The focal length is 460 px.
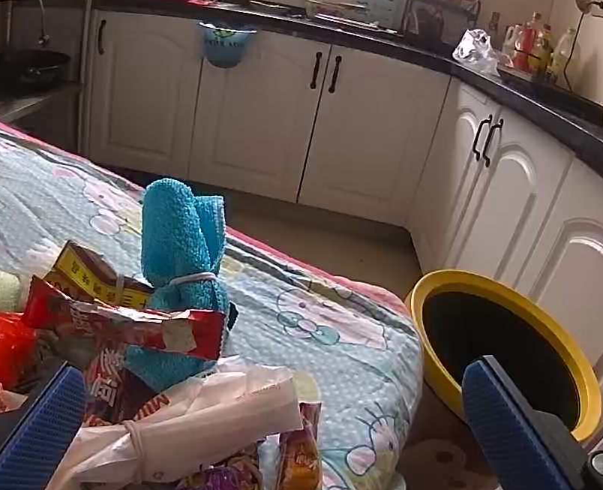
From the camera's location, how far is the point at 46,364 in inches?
9.61

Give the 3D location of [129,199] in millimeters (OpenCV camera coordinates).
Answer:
(-185, -49, 473)

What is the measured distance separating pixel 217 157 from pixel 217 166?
3.6cm

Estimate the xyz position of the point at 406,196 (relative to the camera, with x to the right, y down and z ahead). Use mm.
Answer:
(383, -173, 1643)

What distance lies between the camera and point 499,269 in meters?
0.929

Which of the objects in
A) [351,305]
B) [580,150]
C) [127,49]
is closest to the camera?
[351,305]

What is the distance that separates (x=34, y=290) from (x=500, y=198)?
97.9cm

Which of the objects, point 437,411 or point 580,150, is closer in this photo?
point 437,411

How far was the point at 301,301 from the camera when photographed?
15.66 inches

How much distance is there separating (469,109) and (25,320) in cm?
129.5

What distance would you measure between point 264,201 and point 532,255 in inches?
42.35

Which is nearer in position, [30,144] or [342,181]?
[30,144]

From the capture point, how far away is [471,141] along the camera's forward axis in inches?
47.82

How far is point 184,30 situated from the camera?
138.2 cm

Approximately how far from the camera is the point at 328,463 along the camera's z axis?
0.252 m

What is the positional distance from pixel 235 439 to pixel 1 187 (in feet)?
1.295

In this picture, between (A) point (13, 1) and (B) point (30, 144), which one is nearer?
(B) point (30, 144)

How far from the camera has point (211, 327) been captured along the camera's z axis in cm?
25.6

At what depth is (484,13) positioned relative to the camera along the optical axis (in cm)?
171.8

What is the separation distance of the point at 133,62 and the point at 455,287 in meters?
1.356

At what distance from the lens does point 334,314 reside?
15.34 inches

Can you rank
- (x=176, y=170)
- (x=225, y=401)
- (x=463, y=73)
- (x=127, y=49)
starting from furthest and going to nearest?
1. (x=176, y=170)
2. (x=127, y=49)
3. (x=463, y=73)
4. (x=225, y=401)

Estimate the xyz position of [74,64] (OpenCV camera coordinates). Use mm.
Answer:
(-799, -649, 1417)
